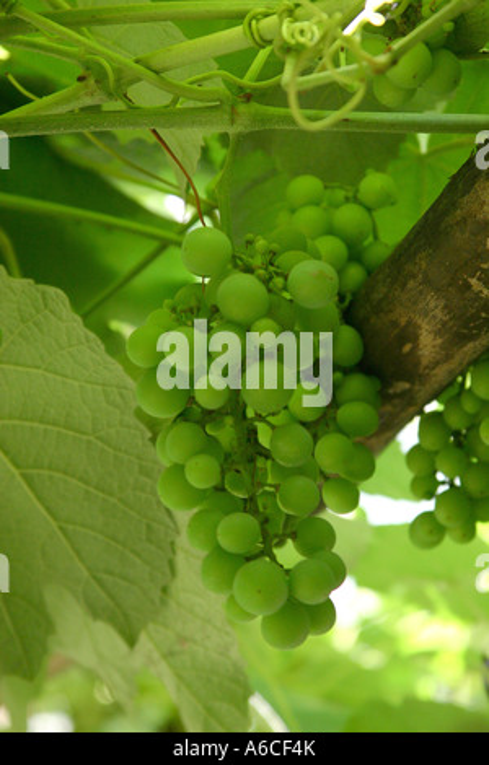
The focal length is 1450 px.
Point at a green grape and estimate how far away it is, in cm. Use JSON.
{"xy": [261, 586], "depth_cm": 40.2}
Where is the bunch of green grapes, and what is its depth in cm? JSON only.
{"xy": [274, 427], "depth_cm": 42.7}
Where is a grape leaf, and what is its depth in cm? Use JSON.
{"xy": [196, 653], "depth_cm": 54.3}
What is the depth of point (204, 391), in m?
0.408
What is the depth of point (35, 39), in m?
0.415
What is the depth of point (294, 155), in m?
0.529
